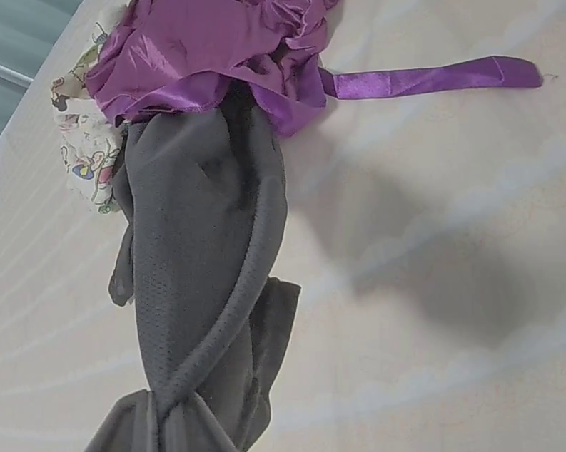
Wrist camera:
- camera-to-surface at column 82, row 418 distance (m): 0.37
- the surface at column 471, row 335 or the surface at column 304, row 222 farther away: surface at column 304, row 222
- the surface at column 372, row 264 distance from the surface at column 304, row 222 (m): 0.06
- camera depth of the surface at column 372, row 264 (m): 0.24
